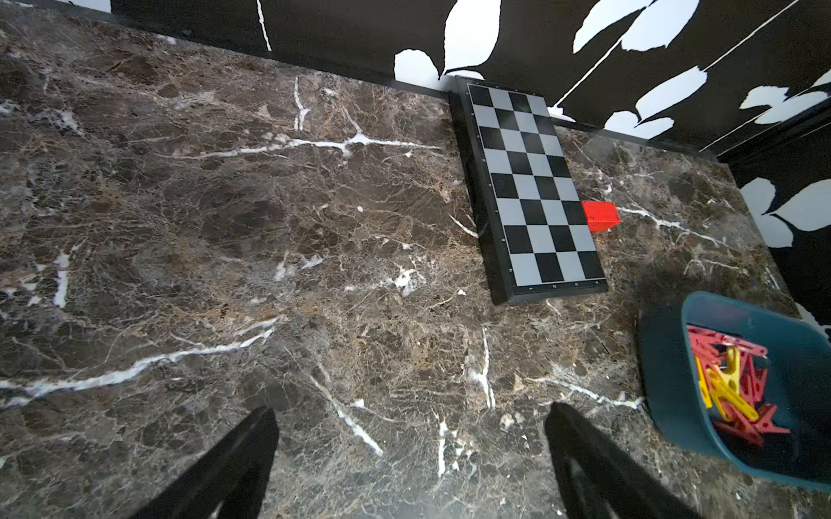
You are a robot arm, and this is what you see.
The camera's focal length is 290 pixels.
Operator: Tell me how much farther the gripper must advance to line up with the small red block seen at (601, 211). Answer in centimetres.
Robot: 30.0
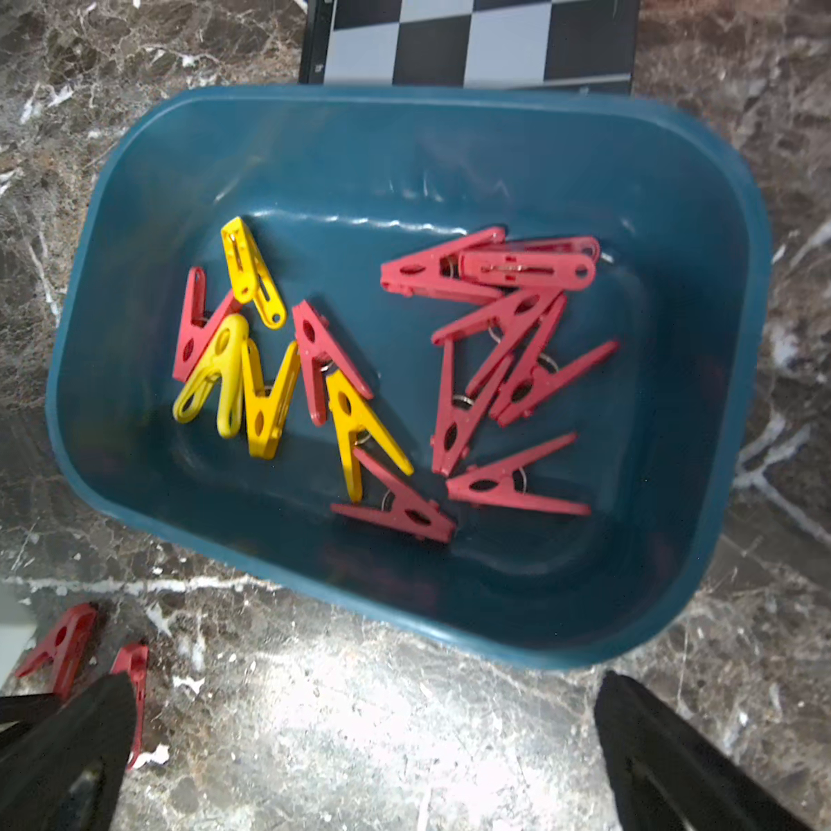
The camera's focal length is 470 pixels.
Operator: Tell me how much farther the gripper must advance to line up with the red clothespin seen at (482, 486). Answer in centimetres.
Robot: 10.6
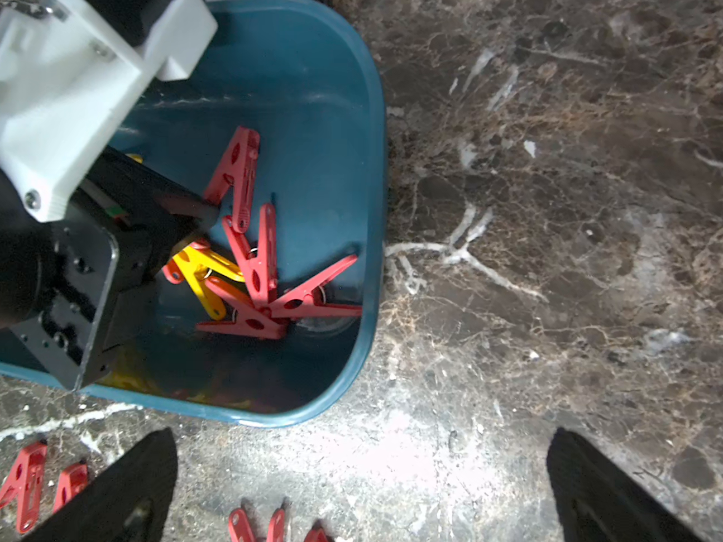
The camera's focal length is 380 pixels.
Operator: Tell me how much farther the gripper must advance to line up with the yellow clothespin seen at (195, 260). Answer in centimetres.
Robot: 12.9
